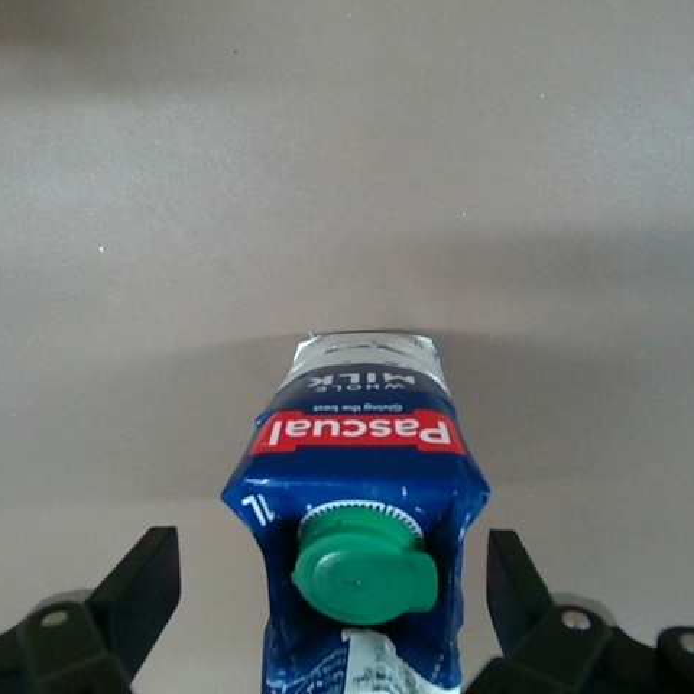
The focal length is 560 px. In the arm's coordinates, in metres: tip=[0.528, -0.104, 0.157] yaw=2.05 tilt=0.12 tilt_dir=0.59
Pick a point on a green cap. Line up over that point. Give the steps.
Green cap: pixel (365, 571)
Spot straight below the gripper: (332, 565)
Gap right in the picture ~ 0.009 m
Gap up in the picture ~ 0.020 m
Picture right, in the arm's axes = (cos(yaw), sin(yaw)) = (cos(2.05), sin(2.05)) = (-0.461, 0.887)
Picture up, in the arm's axes = (-sin(yaw), cos(yaw)) = (-0.887, -0.461)
Move = gap right * picture right + gap up * picture up = 0.009 * (-0.461, 0.887) + 0.020 * (-0.887, -0.461) = (-0.022, -0.001) m
New position = tip + move = (0.528, -0.104) + (-0.022, -0.001) = (0.506, -0.105) m
Distance to move = sqrt((-0.022)**2 + (-0.001)**2) = 0.022 m
Lined up before the move (within 0.02 m)? 0.022 >= 0.02, so no
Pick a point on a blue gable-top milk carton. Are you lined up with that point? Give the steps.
Blue gable-top milk carton: pixel (357, 487)
Spot straight below the gripper: (332, 565)
Gap right in the picture ~ 0.008 m
Gap up in the picture ~ 0.037 m
Picture right, in the arm's axes = (cos(yaw), sin(yaw)) = (cos(2.05), sin(2.05)) = (-0.461, 0.887)
Picture up, in the arm's axes = (-sin(yaw), cos(yaw)) = (-0.887, -0.461)
Move = gap right * picture right + gap up * picture up = 0.008 * (-0.461, 0.887) + 0.037 * (-0.887, -0.461) = (-0.037, -0.010) m
New position = tip + move = (0.528, -0.104) + (-0.037, -0.010) = (0.491, -0.114) m
Distance to move = sqrt((-0.037)**2 + (-0.010)**2) = 0.038 m
Lined up (within 0.02 m)? 0.038 >= 0.02, so no
